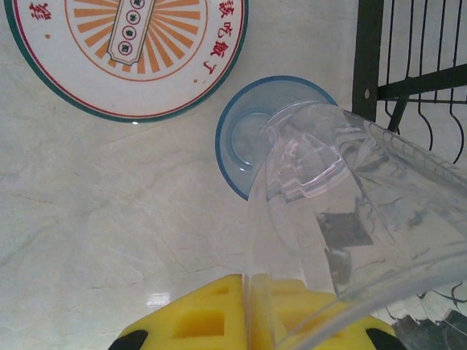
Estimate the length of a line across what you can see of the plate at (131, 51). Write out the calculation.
Actual span ≈ 18.4 cm
Edge pixels: (22, 51), (239, 51)
Span in the image = 239 − 22 = 217 px
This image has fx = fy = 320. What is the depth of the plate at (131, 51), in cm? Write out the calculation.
Depth = focal length × actual span ÷ span in the image = 320 × 18.4 ÷ 217 = 27.1 cm
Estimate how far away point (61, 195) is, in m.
0.321
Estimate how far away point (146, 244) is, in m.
0.336
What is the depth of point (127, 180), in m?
0.325
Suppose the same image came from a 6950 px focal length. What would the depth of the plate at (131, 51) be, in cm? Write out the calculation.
Depth = focal length × actual span ÷ span in the image = 6950 × 18.4 ÷ 217 = 589.3 cm
